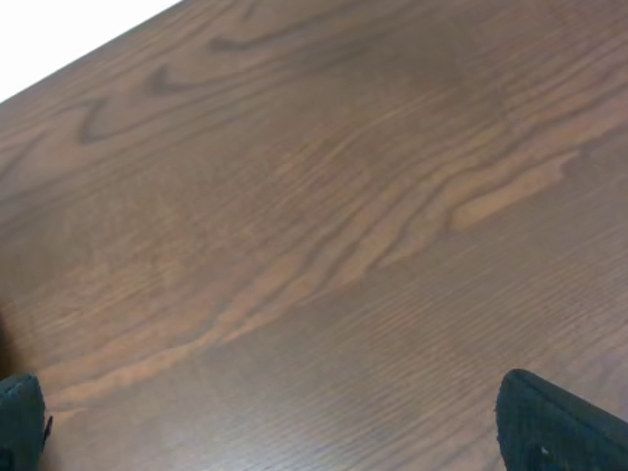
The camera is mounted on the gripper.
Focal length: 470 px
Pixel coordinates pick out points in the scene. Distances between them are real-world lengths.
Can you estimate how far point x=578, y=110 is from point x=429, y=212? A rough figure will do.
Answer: 6 in
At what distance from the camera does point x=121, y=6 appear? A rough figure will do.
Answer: 19 in
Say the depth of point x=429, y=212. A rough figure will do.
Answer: 16 in
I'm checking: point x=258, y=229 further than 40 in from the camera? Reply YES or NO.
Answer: NO
